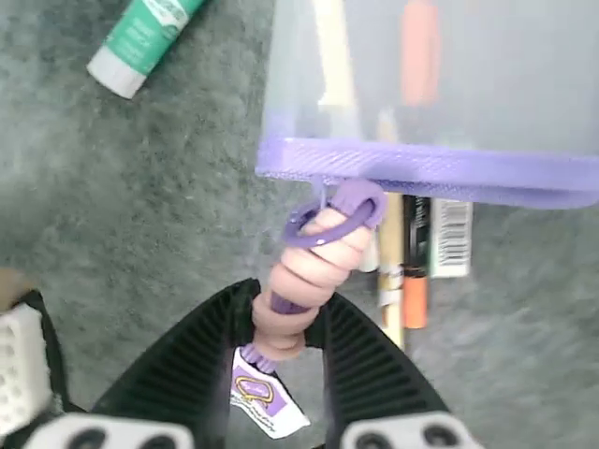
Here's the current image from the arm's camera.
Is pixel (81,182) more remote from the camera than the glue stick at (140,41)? Yes.
